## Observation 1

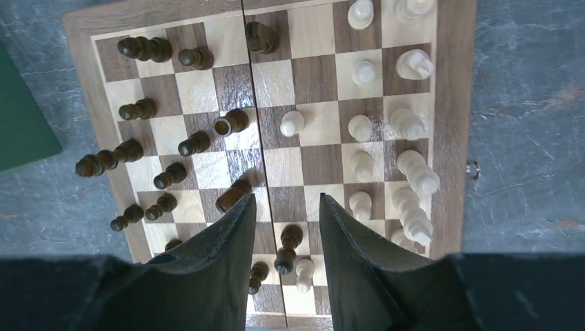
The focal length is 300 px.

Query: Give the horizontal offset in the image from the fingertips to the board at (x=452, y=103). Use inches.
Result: 4 inches to the right
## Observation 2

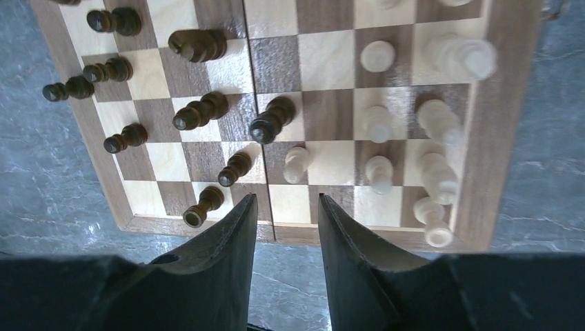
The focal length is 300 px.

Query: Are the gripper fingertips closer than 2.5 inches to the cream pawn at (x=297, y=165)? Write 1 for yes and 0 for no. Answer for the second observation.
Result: 1
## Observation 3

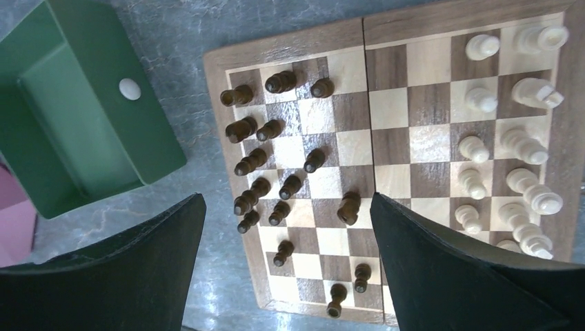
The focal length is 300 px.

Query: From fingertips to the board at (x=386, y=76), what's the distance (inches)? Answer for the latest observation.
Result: 5 inches
